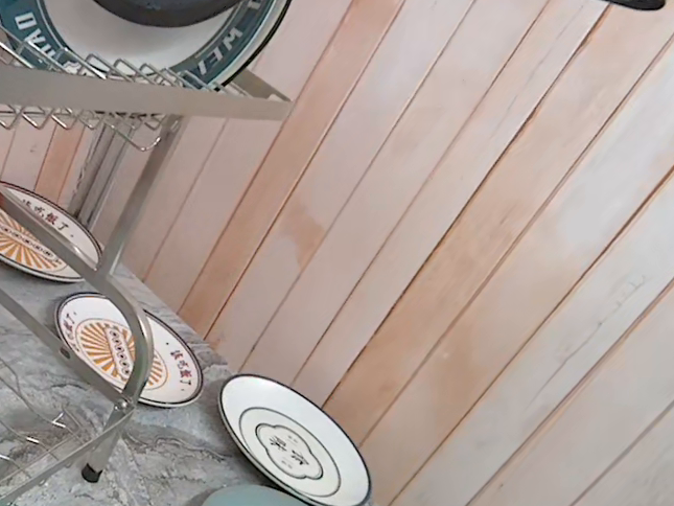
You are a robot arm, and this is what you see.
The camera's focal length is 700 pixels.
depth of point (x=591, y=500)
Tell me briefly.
About 82.7 centimeters.
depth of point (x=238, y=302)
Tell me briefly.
About 96.2 centimeters.
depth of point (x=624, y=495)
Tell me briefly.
About 81.7 centimeters.
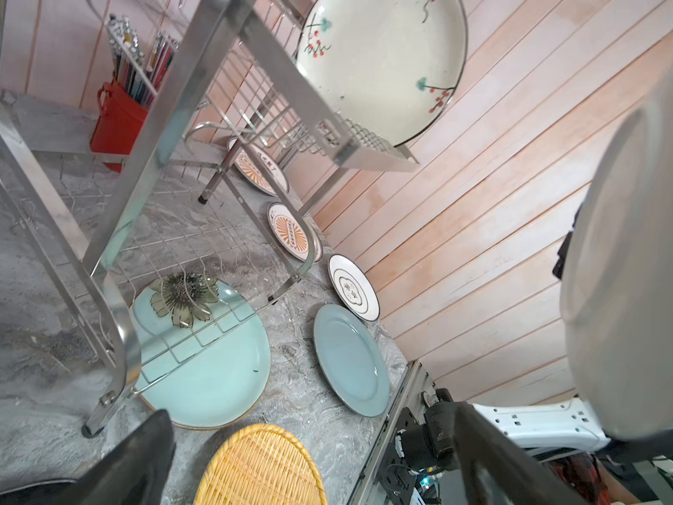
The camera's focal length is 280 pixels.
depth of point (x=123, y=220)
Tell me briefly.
About 15.5 centimeters.
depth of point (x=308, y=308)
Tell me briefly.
About 59.4 centimeters.
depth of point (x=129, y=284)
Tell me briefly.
About 33.9 centimeters.
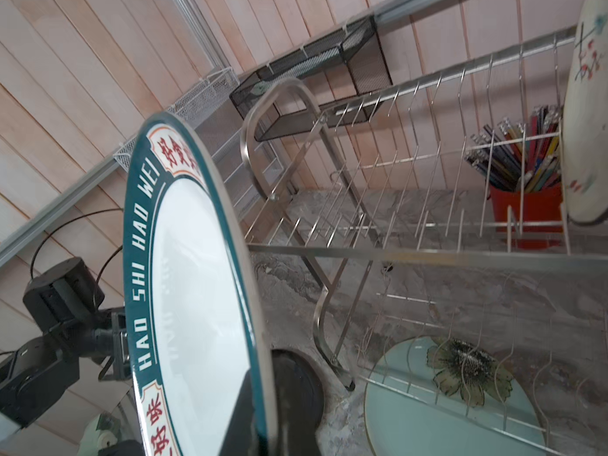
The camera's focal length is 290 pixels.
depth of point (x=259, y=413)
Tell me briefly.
About 6.7 centimeters.
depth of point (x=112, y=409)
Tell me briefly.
About 68.7 centimeters.
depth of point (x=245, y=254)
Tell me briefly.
About 7.6 centimeters.
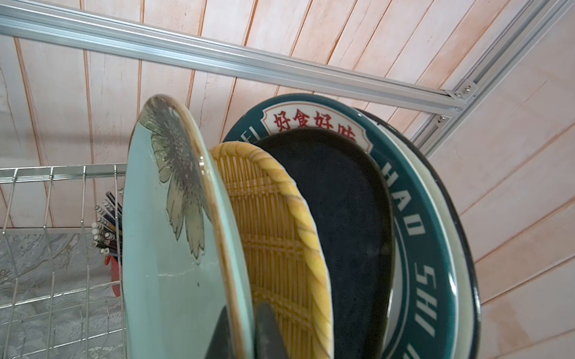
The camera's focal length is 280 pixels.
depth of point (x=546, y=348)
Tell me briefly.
About 49.9 centimeters.
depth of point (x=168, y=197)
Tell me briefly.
About 16.3 centimeters.
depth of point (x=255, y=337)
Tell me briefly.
About 7.8 centimeters.
